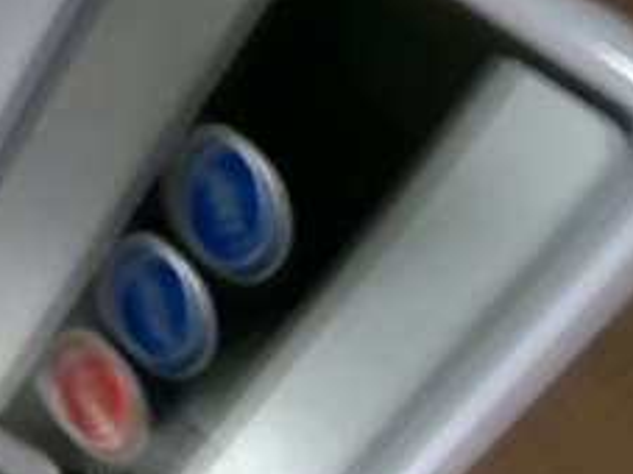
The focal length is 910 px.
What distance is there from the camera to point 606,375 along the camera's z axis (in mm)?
117

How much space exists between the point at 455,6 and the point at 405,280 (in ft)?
0.092

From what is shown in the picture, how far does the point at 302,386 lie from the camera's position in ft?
0.336

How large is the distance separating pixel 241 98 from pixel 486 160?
0.025m

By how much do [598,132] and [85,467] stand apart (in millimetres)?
67

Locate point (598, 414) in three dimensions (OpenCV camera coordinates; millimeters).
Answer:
(33, 21, 119)

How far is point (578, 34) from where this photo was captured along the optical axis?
0.297ft

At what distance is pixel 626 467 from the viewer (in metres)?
0.120

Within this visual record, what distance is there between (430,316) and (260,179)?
0.023m

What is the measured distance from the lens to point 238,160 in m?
0.093

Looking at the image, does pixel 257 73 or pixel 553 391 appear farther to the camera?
pixel 553 391

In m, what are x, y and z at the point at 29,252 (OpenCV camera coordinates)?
(-0.031, 0.002, 0.096)

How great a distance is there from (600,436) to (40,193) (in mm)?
73

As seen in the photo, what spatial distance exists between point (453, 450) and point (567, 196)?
3.1 cm

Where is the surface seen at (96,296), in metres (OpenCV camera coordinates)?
(-0.024, 0.007, 0.098)

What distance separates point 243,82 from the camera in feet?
0.295

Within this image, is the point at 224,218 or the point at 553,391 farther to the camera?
the point at 553,391

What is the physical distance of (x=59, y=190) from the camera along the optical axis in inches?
3.68

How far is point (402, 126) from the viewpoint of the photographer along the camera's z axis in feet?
0.302

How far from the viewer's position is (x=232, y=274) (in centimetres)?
9.7
